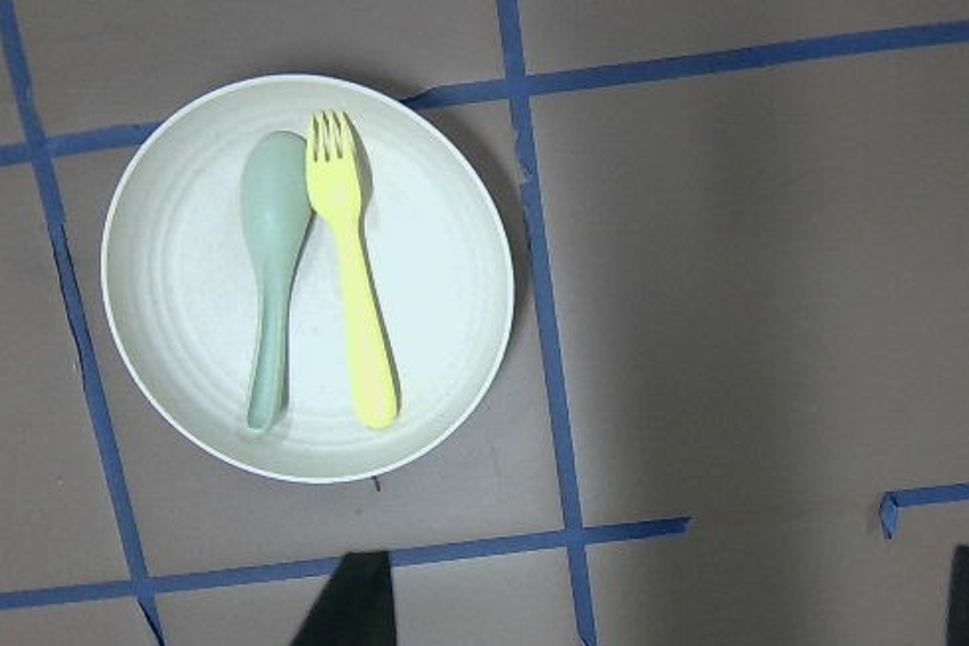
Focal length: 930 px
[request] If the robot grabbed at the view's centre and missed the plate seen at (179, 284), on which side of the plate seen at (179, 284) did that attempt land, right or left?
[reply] right
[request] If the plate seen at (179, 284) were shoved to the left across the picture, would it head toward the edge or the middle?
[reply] the edge
